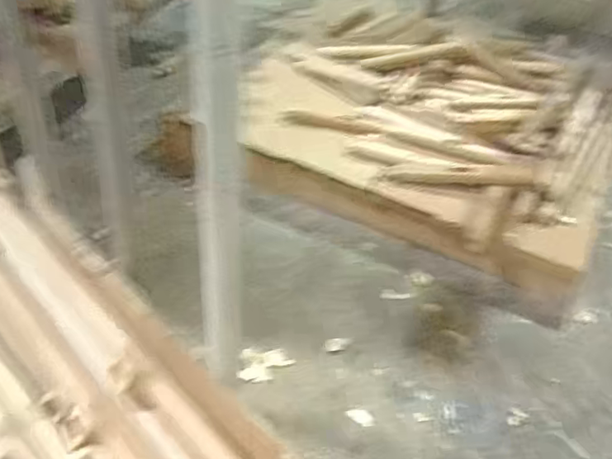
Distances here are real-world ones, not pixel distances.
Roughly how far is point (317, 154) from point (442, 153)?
0.892 feet

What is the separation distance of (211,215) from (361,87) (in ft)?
3.683

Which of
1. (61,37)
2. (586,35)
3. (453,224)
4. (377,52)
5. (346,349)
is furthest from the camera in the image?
(586,35)

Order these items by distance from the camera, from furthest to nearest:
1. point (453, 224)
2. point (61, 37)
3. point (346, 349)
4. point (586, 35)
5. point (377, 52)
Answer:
point (586, 35) → point (377, 52) → point (453, 224) → point (346, 349) → point (61, 37)

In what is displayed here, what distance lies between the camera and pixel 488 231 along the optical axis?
1164mm

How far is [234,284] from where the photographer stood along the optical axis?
0.476 m

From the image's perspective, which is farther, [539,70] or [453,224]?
[539,70]

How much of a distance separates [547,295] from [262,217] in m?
0.585

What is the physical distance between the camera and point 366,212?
1222mm

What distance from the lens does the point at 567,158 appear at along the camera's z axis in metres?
1.284

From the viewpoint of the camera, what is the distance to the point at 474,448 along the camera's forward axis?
35.73 inches

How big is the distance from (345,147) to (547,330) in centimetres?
56.1

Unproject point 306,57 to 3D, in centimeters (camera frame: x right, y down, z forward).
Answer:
(0.2, -44.6, 151.4)

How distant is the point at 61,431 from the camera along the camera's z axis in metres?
0.584

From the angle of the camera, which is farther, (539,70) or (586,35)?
(586,35)

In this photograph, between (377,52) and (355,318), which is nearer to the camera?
(355,318)

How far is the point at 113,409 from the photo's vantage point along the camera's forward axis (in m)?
0.596

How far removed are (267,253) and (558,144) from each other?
67.8 cm

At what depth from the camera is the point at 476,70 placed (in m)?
1.470

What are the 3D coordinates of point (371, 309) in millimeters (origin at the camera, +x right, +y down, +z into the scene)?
(125, 154, 1121)

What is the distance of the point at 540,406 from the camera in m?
0.973

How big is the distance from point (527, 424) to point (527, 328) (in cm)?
21.2

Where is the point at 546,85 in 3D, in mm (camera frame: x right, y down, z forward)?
(606, -363, 1477)
